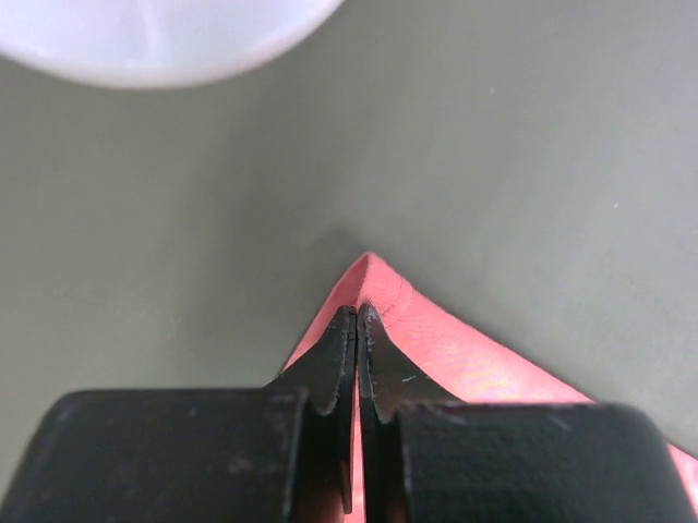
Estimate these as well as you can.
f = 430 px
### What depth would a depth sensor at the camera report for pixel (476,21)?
177 millimetres

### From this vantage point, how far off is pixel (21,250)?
146 millimetres

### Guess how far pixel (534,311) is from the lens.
198 millimetres

